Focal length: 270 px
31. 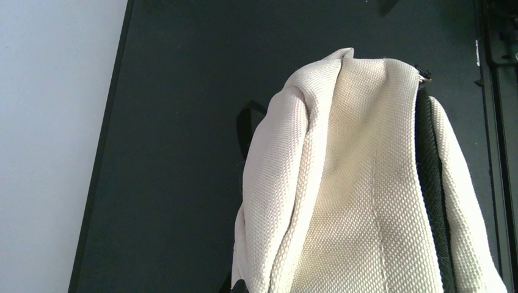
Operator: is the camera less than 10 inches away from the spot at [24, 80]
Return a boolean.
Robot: false
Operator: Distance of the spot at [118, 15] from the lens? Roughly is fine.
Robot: Roughly 26 inches.
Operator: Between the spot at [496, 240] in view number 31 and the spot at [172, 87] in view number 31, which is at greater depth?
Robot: It's the spot at [172, 87] in view number 31.
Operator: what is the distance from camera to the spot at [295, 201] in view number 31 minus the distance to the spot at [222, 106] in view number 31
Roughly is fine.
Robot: About -16 inches.
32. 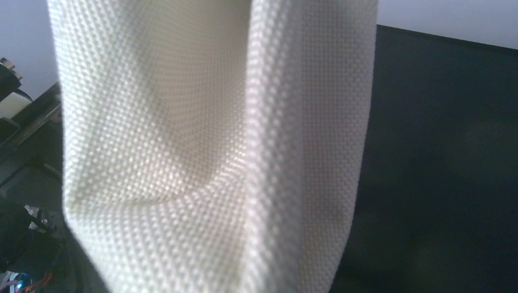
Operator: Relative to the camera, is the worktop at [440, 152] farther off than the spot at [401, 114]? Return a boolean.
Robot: false
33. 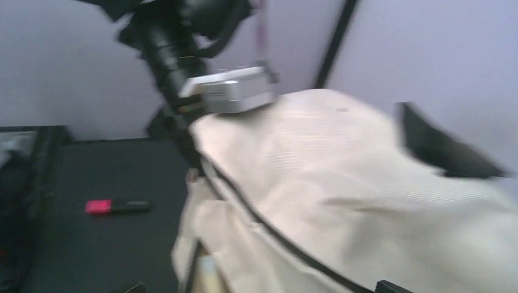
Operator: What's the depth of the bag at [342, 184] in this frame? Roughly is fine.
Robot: The depth is 6 inches.
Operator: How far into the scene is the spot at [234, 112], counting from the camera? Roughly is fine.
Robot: I'd estimate 8 inches.
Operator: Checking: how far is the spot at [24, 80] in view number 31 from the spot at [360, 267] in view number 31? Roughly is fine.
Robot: That's roughly 24 inches.
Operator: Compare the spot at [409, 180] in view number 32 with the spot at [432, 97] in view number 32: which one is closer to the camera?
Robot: Closer: the spot at [409, 180] in view number 32
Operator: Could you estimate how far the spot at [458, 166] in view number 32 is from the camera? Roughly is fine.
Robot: 13 inches, roughly.
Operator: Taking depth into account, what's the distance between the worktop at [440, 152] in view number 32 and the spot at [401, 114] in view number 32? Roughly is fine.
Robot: It comes to 3 inches.
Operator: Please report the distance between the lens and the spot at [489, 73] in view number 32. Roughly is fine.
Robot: The camera is 15 inches from the spot at [489, 73] in view number 32.
